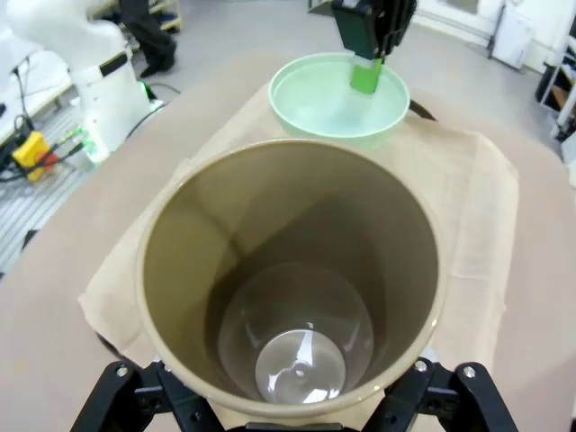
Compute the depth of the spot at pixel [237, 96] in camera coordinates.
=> 17.3 in
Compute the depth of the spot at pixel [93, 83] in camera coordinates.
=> 17.0 in
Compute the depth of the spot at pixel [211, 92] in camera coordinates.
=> 17.6 in
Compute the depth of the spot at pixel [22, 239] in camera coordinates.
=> 17.8 in
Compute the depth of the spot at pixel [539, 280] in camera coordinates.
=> 10.8 in
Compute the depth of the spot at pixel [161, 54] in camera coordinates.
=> 79.2 in
